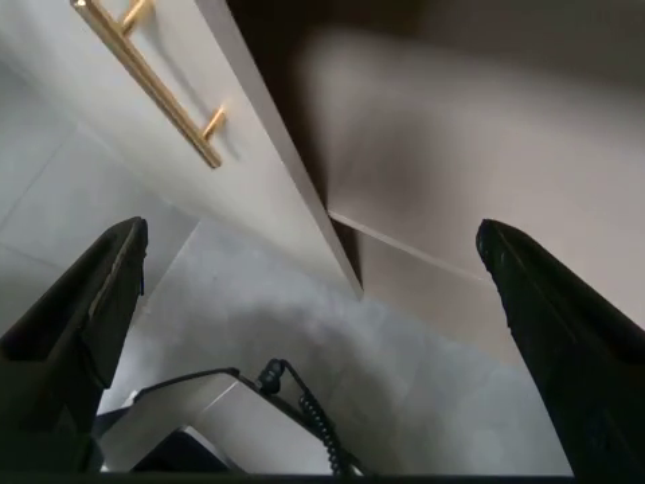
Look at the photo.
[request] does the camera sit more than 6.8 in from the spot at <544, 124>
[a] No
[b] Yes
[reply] b
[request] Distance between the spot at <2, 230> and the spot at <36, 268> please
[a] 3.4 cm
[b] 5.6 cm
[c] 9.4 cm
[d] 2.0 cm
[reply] c
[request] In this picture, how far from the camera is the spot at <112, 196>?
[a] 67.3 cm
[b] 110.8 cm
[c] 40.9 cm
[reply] a
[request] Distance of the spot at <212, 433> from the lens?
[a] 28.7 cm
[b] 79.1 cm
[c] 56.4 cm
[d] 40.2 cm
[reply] c
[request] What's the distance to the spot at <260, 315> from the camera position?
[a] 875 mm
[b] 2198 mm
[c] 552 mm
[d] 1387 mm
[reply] a
